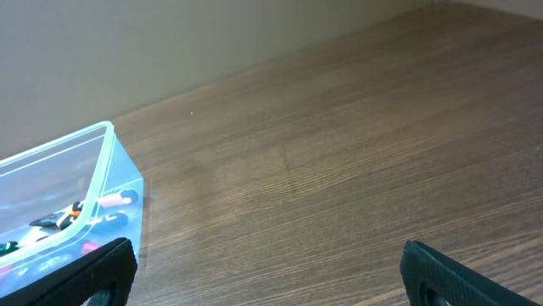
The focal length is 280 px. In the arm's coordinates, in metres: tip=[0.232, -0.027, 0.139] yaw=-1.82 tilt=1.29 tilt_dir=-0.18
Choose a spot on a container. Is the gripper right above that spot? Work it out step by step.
Container: pixel (72, 181)
Going straight down, the gripper lands: below the image
Offset right in the image ≈ -0.307 m
Offset up in the image ≈ 0.204 m
Image right, in the arm's axes = (cos(yaw), sin(yaw)) = (cos(-1.82), sin(-1.82)) = (-0.247, -0.969)
Image up, in the arm's axes = (-sin(yaw), cos(yaw)) = (0.969, -0.247)
Move = offset right × image right + offset up × image up = -0.307 × (-0.247, -0.969) + 0.204 × (0.969, -0.247) = (0.274, 0.247) m
Goal = tip + move = (0.232, -0.027) + (0.274, 0.247) = (0.506, 0.220) m
Distance to move = √(0.274² + 0.247²) = 0.369 m
Lined up (within 0.02 m)? 0.369 ≥ 0.02, so no
